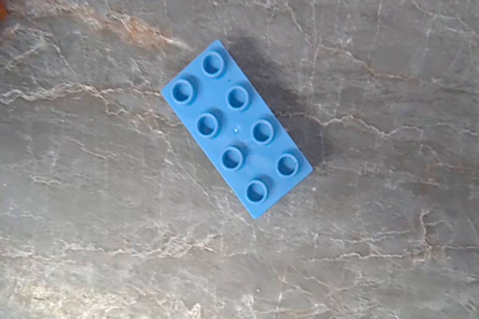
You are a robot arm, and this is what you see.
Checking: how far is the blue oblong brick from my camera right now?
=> 184 mm
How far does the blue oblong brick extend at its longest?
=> 64 mm
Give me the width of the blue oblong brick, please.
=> 31 mm
